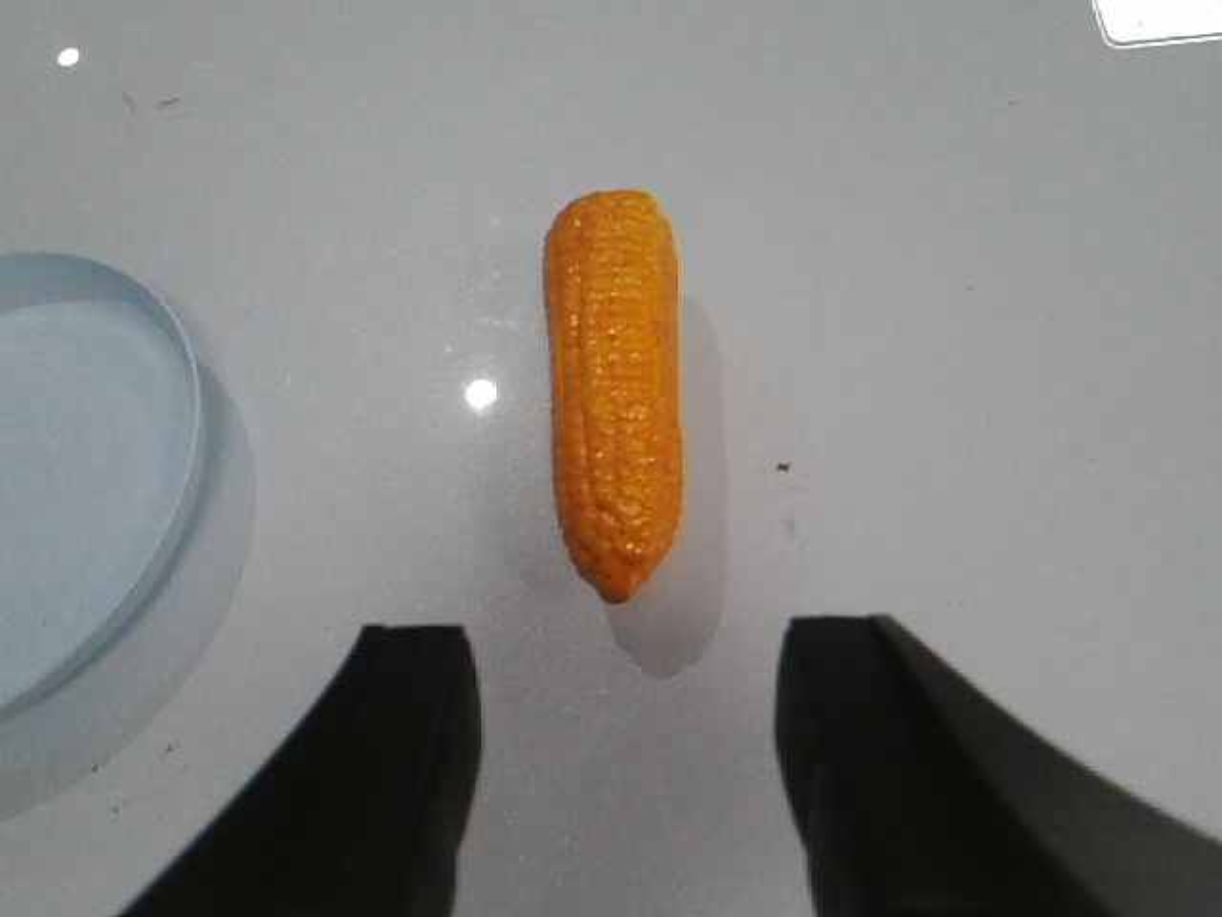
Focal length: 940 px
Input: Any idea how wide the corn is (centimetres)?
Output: Roughly 3.8 cm
